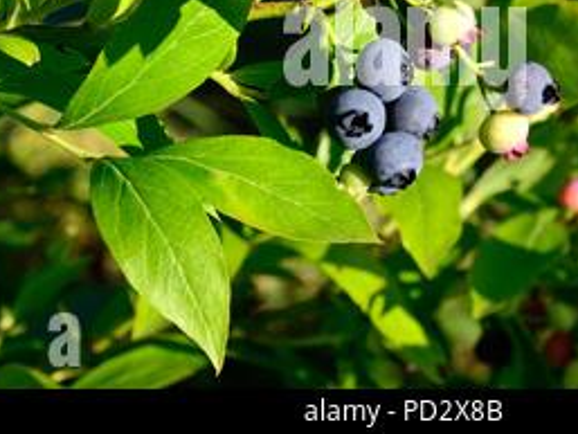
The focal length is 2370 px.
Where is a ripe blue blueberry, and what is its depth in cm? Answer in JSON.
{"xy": [383, 68], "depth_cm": 54.8}
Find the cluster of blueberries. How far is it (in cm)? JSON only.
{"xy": [414, 111], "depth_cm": 55.8}
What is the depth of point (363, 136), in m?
0.55
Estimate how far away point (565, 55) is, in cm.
64.8
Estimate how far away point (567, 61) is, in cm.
64.7
